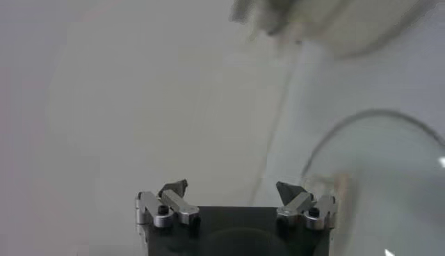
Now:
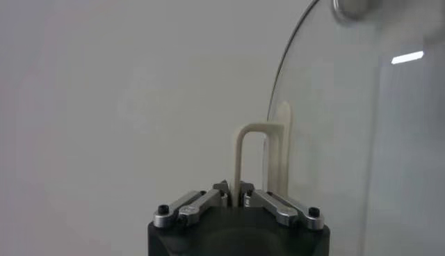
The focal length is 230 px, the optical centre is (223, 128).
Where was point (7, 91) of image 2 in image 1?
out of view
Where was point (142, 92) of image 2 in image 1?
[85, 45]
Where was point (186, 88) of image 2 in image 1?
[126, 50]
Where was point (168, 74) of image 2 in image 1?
[111, 34]
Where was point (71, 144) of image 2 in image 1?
[8, 78]
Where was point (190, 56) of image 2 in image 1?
[135, 22]
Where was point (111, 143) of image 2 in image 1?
[48, 85]
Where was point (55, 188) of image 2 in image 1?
out of view
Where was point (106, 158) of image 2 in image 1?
[41, 98]
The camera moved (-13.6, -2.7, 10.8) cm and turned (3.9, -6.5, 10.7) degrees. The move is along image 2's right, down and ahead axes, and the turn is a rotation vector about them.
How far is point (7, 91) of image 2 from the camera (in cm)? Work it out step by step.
Same point in image 1: out of view, so can't triangulate
Depth ≈ 56.3 cm
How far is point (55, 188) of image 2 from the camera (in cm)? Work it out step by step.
Same point in image 1: out of view, so can't triangulate
Depth ≈ 56.6 cm
